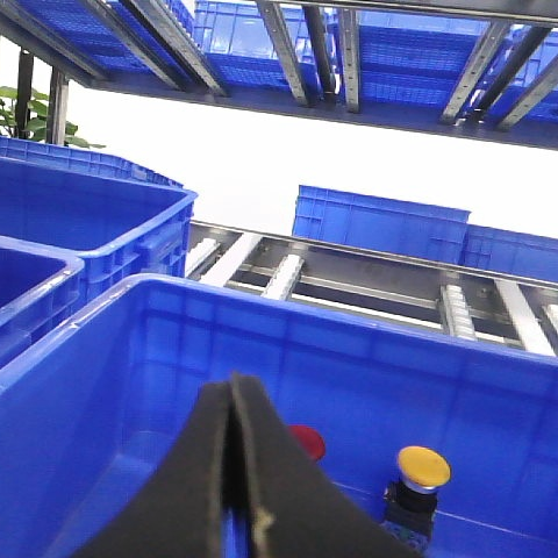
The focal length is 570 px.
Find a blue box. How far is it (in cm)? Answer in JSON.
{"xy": [330, 215], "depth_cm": 110.5}
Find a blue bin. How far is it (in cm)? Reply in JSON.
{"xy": [22, 471], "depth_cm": 34.5}
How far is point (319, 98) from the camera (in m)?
1.378
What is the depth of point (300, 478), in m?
0.078
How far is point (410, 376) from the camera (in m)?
0.435
